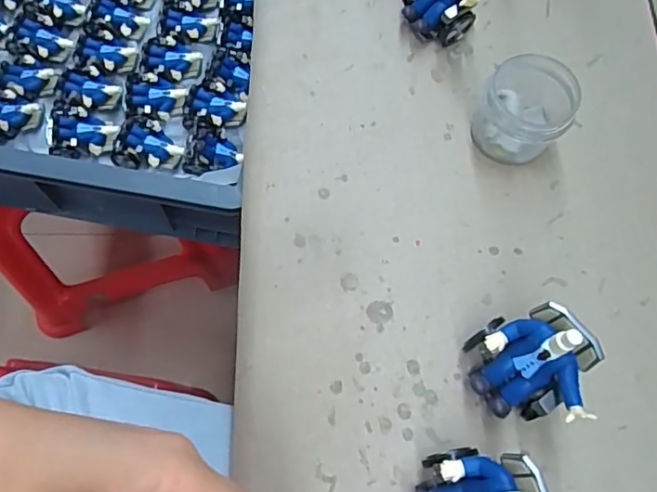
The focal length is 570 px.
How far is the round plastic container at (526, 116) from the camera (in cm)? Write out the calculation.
Edges: (475, 109), (578, 109)
Actual size ≈ 6.4 cm
Apparent size = 578 - 475 = 103 px
Distance from the camera = focal length * actual size / apparent size = 570 * 6.4 / 103 = 35.4 cm
